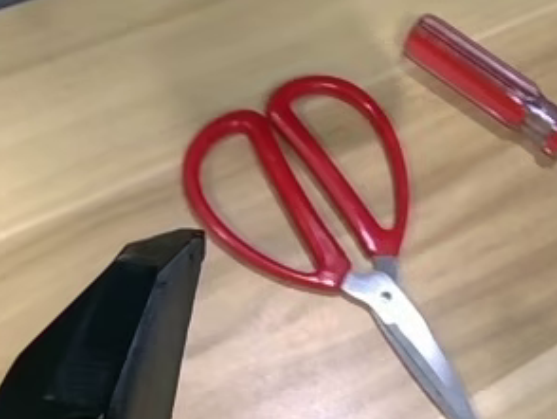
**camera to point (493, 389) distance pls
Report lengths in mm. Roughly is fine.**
roughly 263 millimetres

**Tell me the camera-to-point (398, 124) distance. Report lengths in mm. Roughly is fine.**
roughly 317 millimetres

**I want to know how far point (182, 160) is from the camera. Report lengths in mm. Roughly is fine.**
roughly 307 millimetres

